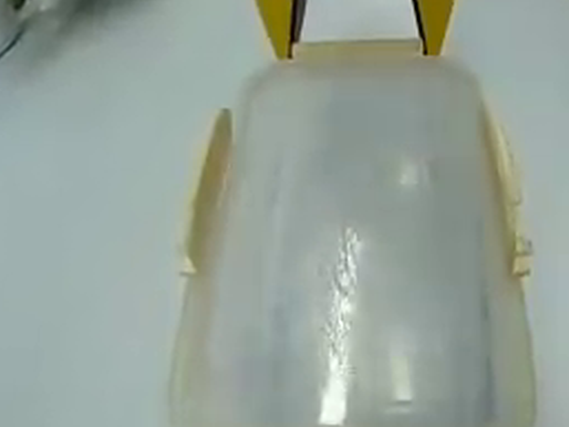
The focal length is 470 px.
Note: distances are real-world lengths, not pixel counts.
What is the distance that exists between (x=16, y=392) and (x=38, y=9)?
2.292 feet

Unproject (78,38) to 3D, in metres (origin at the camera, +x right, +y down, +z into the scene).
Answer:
(-0.280, -0.232, 0.551)

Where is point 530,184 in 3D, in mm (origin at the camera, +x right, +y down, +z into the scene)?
(147, -20, 257)

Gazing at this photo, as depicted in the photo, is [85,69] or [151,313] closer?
[151,313]

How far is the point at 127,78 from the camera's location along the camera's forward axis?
1.449 feet

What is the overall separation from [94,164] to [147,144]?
0.170 ft

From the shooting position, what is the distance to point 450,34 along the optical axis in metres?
0.362

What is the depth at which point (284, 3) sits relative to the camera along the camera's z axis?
8.01 inches

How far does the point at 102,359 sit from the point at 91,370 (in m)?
0.011

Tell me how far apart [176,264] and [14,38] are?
0.608m

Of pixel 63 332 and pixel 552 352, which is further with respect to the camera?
pixel 63 332

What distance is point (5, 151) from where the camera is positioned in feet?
1.443

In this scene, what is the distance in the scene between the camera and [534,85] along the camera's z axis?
306 mm

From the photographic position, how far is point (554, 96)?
0.295m

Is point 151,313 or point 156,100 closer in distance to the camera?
point 151,313

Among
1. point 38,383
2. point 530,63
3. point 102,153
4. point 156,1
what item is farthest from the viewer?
point 156,1

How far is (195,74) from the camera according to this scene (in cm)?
40.9

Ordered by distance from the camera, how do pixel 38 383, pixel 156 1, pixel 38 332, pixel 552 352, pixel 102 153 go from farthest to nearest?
pixel 156 1, pixel 102 153, pixel 38 332, pixel 38 383, pixel 552 352

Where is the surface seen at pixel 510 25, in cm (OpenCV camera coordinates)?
(19.1, -17.2, 35.6)

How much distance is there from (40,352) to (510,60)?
407 millimetres

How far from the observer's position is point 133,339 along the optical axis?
264 millimetres

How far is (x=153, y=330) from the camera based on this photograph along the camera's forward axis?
264 millimetres

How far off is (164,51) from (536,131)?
356mm
